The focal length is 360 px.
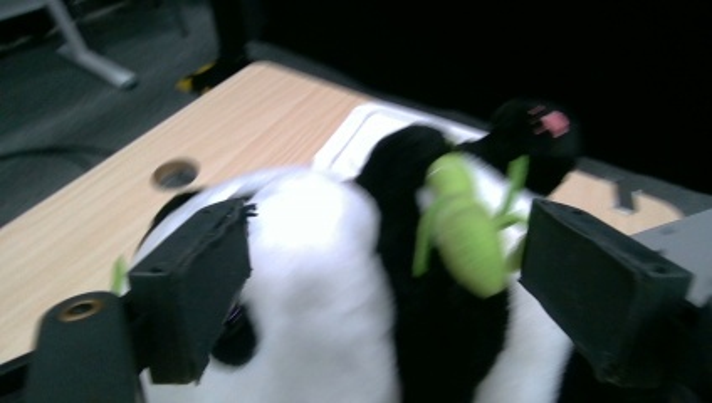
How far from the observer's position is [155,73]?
1.69m

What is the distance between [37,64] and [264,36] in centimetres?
117.4

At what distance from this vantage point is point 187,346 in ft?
0.22

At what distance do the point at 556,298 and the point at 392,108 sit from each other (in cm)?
43.8

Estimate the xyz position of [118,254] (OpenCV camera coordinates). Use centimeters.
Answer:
(-22.0, 5.0, 33.6)

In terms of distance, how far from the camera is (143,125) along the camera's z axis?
4.714 ft

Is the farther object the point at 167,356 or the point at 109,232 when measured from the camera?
the point at 109,232

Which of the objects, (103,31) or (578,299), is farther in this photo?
(103,31)

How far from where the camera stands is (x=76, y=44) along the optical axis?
164.6 cm

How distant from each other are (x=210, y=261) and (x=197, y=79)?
71.31 inches

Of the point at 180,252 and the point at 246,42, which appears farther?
the point at 246,42

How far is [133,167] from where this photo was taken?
1.349 ft

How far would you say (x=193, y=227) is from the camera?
0.264 ft

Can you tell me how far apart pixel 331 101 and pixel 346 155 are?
11.7cm

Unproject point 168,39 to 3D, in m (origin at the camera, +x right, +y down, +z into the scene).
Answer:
(-0.983, -0.855, 1.913)

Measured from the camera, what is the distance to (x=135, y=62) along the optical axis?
1.74m

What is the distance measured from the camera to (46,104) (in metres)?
1.49
